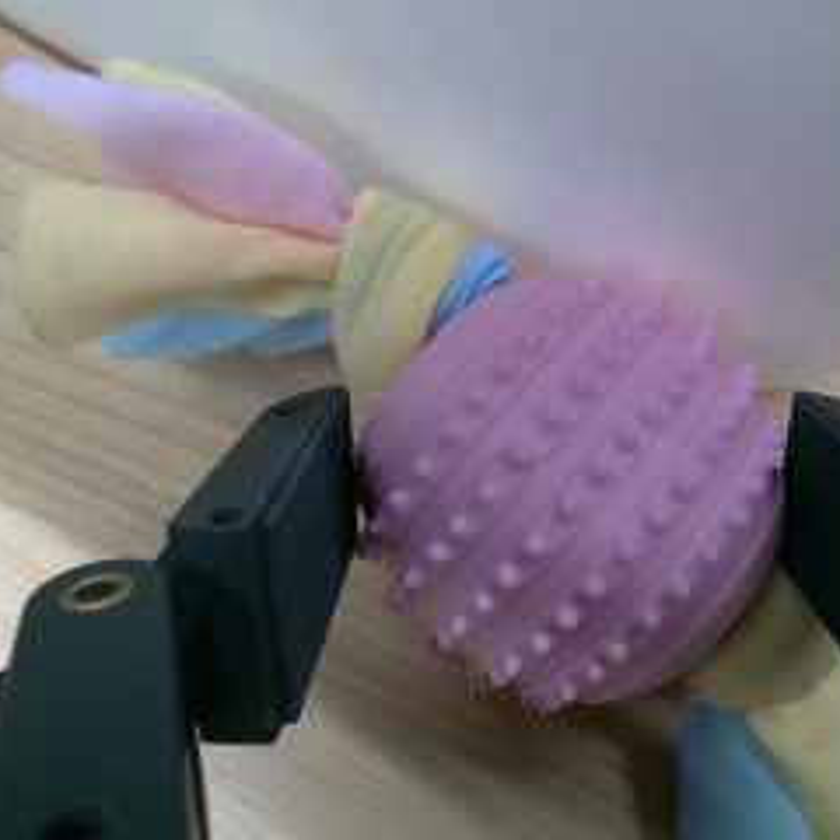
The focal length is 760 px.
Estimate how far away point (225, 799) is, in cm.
11.1
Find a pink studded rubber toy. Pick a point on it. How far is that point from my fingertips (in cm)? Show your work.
Where the fingertips would meet: pixel (565, 478), depth ≈ 11.2 cm
Pink studded rubber toy: pixel (572, 442), depth ≈ 8.5 cm
Forward = object depth - fingertip depth = 8.5 - 11.2 = -2.7 cm
Right of the fingertips ≈ -0.1 cm
Down from the fingertips ≈ -0.6 cm
Total distance = sqrt(forward^2 + right^2 + down^2) = sqrt((-2.7)^2 + (-0.1)^2 + (-0.6)^2) = 2.8 cm
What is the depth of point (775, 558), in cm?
9.5
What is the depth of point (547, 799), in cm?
11.7
